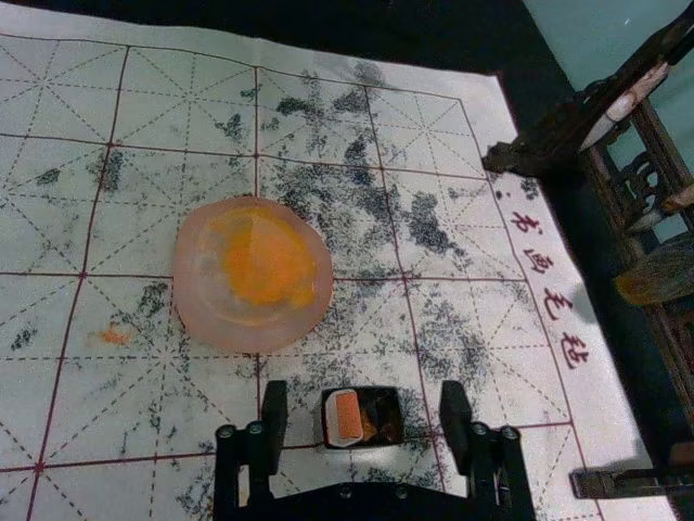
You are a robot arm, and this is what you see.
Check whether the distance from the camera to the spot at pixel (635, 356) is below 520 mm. yes
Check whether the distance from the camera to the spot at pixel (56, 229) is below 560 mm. yes
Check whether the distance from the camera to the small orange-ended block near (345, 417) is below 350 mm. yes
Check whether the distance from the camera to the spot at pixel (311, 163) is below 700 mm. yes
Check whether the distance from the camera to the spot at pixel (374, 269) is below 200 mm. no
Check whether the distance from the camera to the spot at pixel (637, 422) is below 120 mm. no
